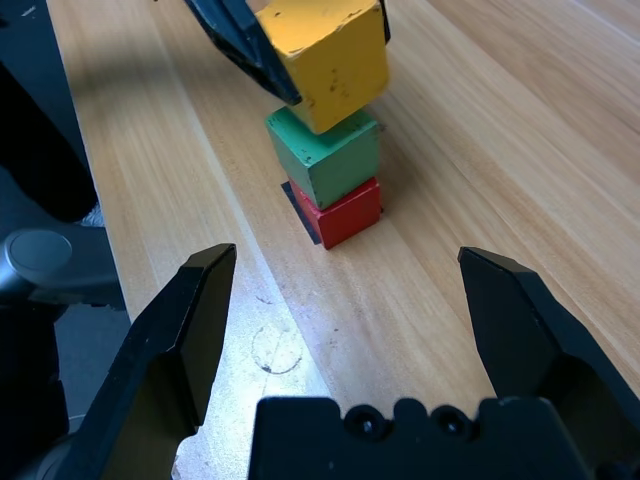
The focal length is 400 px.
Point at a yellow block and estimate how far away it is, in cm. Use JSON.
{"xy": [327, 42], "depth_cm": 13.9}
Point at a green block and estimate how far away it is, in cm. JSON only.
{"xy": [332, 162], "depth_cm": 18.1}
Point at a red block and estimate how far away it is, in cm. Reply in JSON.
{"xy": [352, 214], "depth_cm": 22.1}
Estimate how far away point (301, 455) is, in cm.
5.4
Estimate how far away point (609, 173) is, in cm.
23.4
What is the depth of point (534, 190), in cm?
23.7
